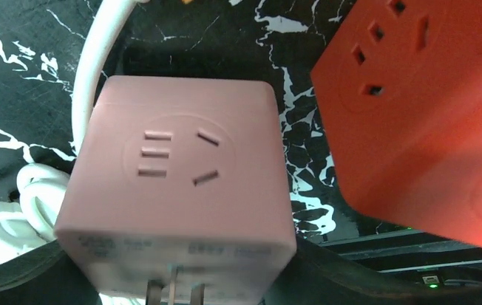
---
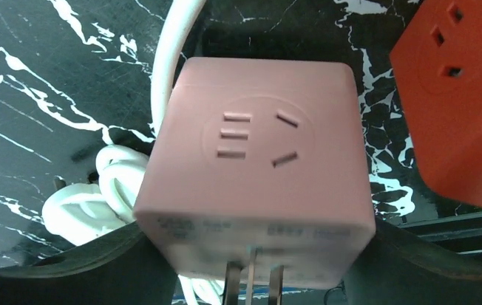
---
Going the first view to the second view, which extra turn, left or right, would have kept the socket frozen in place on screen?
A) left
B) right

B

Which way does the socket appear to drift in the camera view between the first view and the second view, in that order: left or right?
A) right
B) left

A

